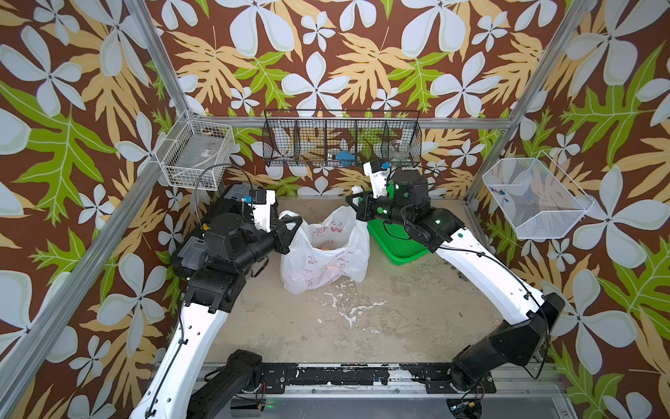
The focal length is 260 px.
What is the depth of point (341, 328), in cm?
85.7
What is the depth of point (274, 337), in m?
0.836
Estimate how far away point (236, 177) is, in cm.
117.6
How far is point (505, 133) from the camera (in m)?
0.973
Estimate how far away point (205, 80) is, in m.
0.857
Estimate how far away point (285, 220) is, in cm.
58.0
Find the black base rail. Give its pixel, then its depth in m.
(437, 379), 0.753 m
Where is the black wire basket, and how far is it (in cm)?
(315, 138), 99.8 cm
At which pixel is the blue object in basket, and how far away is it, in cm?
(345, 159), 95.9 cm
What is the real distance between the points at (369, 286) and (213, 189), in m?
0.634
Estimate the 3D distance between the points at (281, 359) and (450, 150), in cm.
101.6
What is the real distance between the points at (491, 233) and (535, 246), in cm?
25.6
